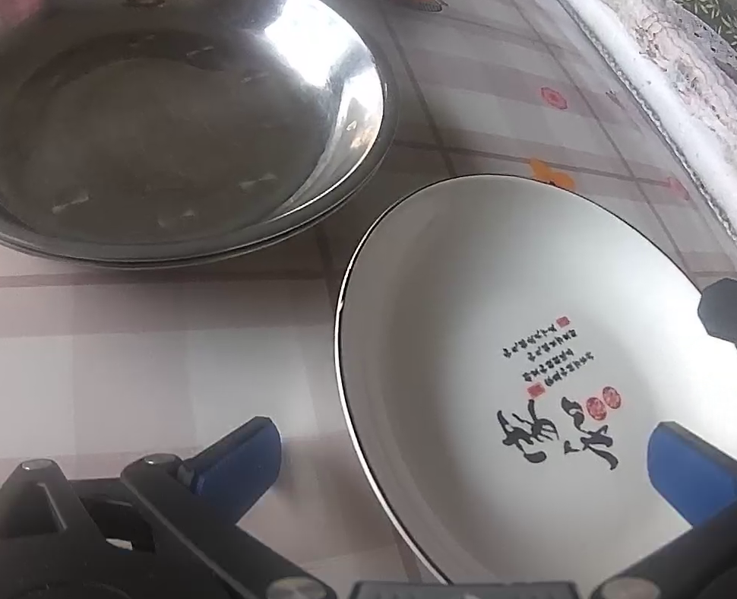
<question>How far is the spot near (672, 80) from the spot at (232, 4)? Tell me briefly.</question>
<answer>Straight line: 37.7 centimeters.</answer>
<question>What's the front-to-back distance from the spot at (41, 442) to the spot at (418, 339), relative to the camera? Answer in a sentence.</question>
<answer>It's 4.2 centimeters farther away.</answer>
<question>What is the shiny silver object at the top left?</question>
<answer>A metal bowl or dish</answer>
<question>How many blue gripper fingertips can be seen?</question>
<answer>There are two blue gripper fingertips.</answer>
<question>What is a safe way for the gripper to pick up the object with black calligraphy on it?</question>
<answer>Grip it gently by the rim</answer>
